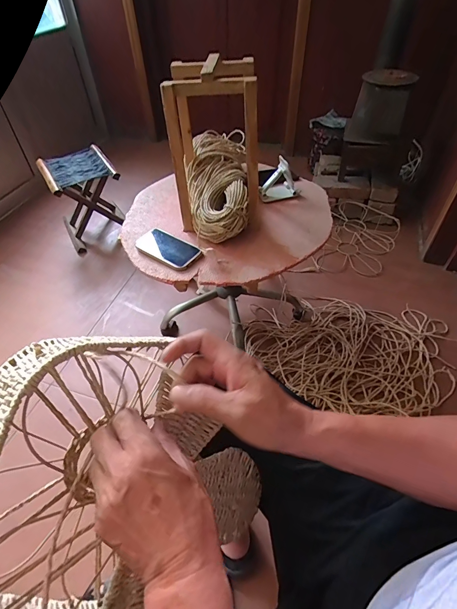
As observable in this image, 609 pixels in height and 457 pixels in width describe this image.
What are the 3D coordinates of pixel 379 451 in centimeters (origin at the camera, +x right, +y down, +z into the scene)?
(14.5, 14.2, 32.6)

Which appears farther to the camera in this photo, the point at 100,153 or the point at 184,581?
the point at 100,153

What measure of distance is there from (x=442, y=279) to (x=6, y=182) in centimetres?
191.8

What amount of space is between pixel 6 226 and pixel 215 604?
1.849 m

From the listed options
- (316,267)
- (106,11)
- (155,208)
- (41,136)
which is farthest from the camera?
(41,136)

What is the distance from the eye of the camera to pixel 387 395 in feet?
3.068

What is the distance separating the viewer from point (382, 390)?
95.1 cm

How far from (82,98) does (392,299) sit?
1.875 metres

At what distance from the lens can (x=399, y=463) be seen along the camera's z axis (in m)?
0.328

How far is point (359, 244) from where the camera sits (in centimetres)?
137.3

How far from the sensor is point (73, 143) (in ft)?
6.188

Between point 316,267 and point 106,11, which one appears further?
point 106,11

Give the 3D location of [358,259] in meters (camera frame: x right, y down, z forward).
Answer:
(0.519, -0.180, 1.347)

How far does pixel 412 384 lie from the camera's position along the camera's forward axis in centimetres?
96.3

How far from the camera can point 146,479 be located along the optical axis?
0.271 m

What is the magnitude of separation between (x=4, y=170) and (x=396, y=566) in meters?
1.924

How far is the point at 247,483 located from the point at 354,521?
13.8 centimetres

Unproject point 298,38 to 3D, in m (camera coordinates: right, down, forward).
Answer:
(0.260, -0.984, 1.248)

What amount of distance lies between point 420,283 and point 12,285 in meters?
1.537

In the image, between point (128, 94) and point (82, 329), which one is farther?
point (128, 94)

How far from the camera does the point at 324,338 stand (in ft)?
3.537

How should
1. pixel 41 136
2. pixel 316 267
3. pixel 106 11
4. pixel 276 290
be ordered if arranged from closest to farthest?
pixel 276 290 < pixel 316 267 < pixel 106 11 < pixel 41 136

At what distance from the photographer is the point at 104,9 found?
1534mm
